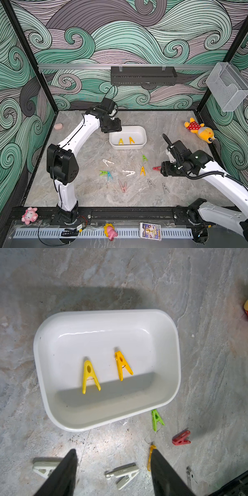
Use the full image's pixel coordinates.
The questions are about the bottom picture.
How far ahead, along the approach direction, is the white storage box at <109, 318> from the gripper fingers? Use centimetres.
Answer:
roughly 18.4 cm
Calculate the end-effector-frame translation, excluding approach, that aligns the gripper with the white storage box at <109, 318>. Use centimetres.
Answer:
0.8 cm left, 6.2 cm up
